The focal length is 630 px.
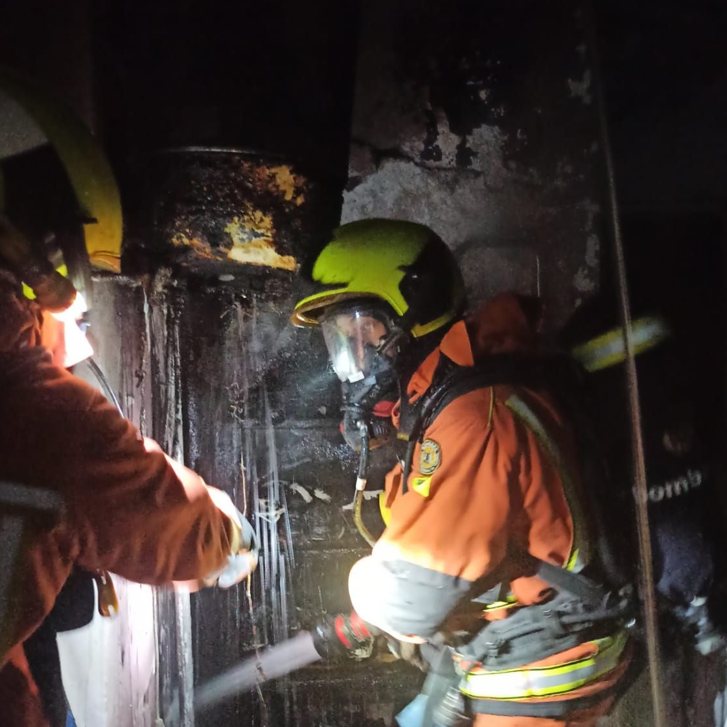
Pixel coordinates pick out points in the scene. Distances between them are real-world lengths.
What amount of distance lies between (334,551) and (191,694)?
110 cm

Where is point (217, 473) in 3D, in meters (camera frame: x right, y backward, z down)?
(-0.79, -3.35, 0.60)

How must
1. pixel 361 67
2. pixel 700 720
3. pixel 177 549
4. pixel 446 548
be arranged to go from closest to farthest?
1. pixel 177 549
2. pixel 446 548
3. pixel 700 720
4. pixel 361 67

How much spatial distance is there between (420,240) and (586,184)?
1.23 meters

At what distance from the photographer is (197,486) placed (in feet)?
6.29

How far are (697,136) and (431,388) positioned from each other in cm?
238

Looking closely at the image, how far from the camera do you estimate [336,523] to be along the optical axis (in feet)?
11.5

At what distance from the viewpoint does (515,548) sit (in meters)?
2.56

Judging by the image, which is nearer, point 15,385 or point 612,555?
point 15,385

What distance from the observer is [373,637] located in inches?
115

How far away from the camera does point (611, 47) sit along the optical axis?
3.87m

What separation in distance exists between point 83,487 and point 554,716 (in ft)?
7.19

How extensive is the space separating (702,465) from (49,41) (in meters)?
3.03

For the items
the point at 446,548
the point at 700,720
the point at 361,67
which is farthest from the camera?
the point at 361,67

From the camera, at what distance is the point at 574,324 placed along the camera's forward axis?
140 inches

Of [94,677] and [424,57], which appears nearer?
[94,677]

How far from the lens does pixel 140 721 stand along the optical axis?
260 centimetres

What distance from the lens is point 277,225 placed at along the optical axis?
268 centimetres

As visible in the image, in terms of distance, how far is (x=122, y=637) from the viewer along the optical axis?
2.40 m

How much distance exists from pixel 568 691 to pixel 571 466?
97 centimetres

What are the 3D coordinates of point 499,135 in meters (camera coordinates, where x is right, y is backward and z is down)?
(0.75, -3.63, -1.25)

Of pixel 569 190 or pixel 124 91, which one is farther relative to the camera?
pixel 569 190

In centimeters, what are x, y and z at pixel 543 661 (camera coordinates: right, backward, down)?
(77, -263, 128)
